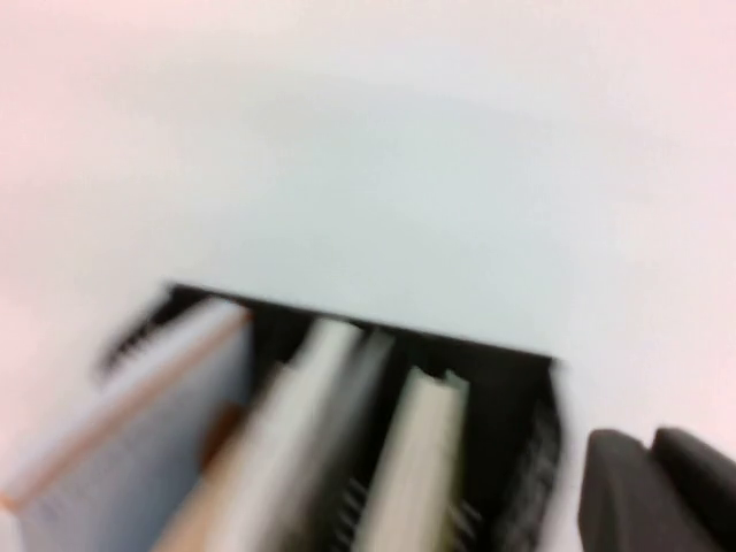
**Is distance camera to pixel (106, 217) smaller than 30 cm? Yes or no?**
no

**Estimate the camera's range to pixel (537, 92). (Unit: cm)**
37.0 cm

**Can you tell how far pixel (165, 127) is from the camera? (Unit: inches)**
15.9 in

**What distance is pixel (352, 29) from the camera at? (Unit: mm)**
369 mm

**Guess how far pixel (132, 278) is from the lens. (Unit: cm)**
45.1 cm

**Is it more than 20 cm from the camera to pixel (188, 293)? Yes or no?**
yes

